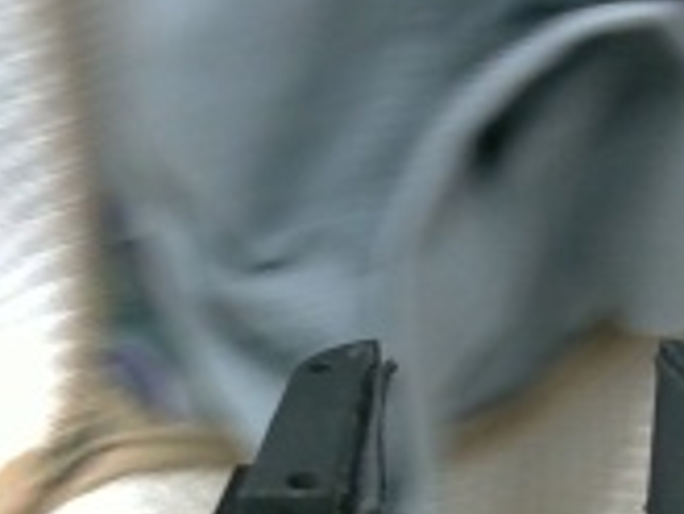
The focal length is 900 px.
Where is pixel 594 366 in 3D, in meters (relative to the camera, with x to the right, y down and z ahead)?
(0.046, 0.020, 0.159)

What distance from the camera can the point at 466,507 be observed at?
152 millimetres

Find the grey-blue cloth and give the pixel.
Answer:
(482,122)

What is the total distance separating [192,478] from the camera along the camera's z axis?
18.3 centimetres

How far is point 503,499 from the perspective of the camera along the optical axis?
151mm

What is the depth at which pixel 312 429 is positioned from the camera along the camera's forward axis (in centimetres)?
8.3

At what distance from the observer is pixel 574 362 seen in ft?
0.530

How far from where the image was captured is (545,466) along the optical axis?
0.496ft

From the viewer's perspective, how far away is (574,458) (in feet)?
0.493

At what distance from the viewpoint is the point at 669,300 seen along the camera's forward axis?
0.155m
